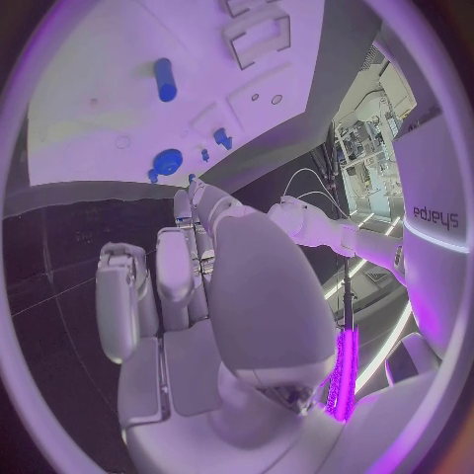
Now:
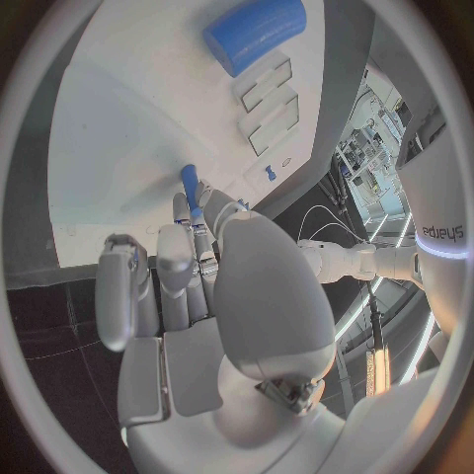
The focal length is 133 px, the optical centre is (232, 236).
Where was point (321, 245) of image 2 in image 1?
[305, 206]
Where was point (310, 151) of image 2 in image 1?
[305, 103]
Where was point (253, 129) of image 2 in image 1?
[237, 34]
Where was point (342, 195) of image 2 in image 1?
[333, 170]
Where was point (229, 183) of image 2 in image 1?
[210, 102]
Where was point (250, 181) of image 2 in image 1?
[234, 108]
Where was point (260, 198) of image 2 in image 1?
[246, 140]
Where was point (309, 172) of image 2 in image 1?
[302, 131]
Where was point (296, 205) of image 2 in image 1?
[285, 168]
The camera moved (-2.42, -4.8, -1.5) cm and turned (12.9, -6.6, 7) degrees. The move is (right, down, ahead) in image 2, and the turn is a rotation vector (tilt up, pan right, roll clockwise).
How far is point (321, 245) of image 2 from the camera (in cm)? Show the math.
In image 1: (305, 206)
Lens distortion: too large to triangulate
Estimated depth ≈ 36.6 cm
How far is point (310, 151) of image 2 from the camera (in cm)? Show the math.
In image 1: (305, 103)
Lens distortion: too large to triangulate
Estimated depth ≈ 26.8 cm
